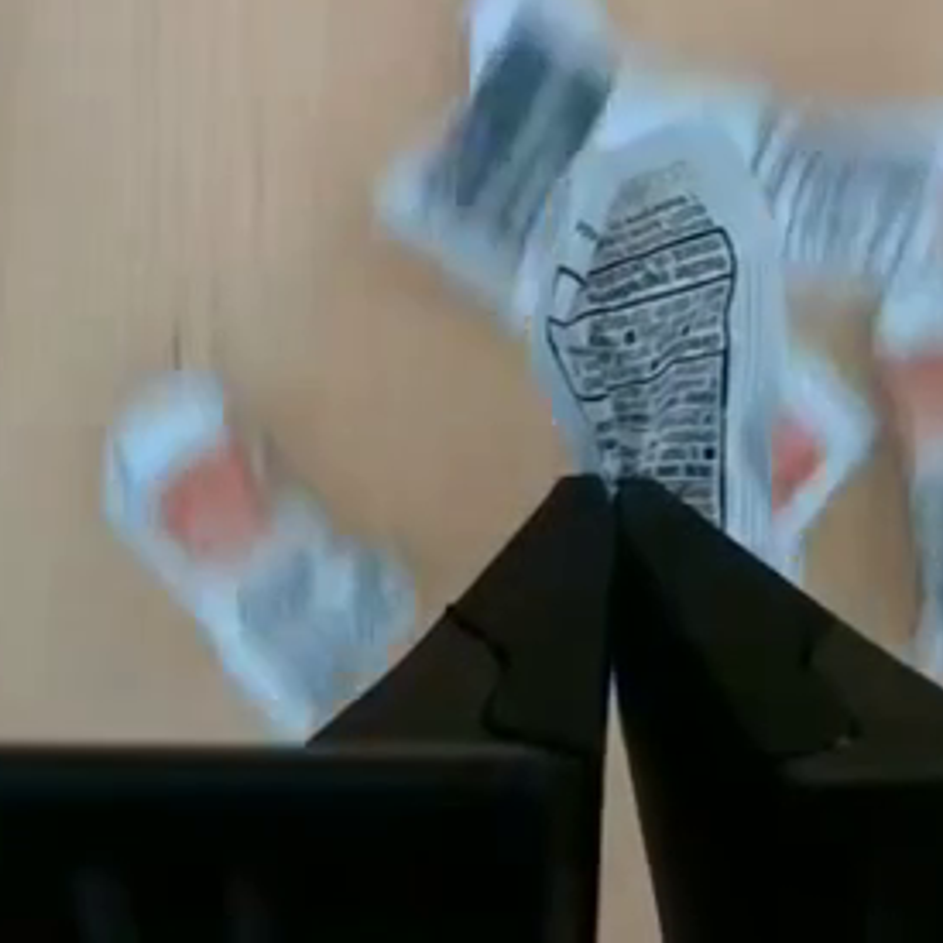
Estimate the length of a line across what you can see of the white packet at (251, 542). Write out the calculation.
Actual size ≈ 2.5 cm
Edge pixels: (179, 601), (310, 495)
Apparent size = sqrt((310 - 179)^2 + (601 - 495)^2) = 169 px
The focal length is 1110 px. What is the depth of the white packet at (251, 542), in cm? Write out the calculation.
Distance from the camera = focal length * actual size / apparent size = 1110 * 2.5 / 169 = 16.4 cm
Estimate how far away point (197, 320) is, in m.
0.171
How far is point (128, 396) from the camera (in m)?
0.169
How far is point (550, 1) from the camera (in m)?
0.179
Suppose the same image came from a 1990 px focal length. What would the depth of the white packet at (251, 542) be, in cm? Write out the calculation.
Distance from the camera = focal length * actual size / apparent size = 1990 * 2.5 / 169 = 29.4 cm
